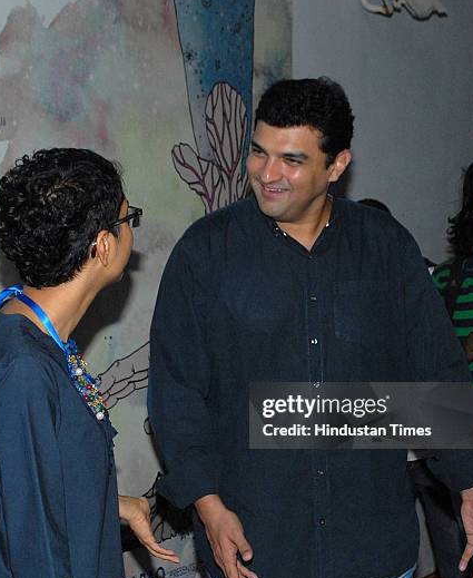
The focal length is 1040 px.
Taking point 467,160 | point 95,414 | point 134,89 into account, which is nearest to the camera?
point 95,414

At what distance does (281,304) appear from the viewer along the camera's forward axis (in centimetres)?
221

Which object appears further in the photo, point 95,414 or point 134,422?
point 134,422

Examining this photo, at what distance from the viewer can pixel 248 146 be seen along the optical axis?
3682mm

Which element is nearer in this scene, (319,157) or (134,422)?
(319,157)

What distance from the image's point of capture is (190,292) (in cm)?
224

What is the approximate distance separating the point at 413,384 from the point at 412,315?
158 millimetres

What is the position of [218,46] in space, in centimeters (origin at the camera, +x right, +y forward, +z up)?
(-6, 353, 82)

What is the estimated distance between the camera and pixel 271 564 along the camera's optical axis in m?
2.19

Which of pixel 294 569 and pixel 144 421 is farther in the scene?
pixel 144 421

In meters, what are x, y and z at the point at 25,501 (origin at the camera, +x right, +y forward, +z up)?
(-0.31, 1.52, -0.31)

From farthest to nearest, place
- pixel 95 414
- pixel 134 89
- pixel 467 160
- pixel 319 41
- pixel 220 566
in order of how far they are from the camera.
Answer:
pixel 467 160 → pixel 319 41 → pixel 134 89 → pixel 220 566 → pixel 95 414

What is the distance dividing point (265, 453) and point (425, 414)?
1.43ft

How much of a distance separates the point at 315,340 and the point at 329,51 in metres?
2.30

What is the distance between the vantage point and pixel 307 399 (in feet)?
7.30

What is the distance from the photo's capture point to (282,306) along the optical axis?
2.21 metres

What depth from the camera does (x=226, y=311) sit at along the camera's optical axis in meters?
2.21

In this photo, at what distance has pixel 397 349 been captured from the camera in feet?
7.58

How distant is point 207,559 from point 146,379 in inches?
45.6

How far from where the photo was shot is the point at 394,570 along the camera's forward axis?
2.23 meters

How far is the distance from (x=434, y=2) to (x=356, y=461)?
3.13 metres

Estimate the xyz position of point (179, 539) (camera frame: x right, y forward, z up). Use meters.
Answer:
(-0.19, 3.47, -0.84)

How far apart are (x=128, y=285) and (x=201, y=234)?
1.02 metres
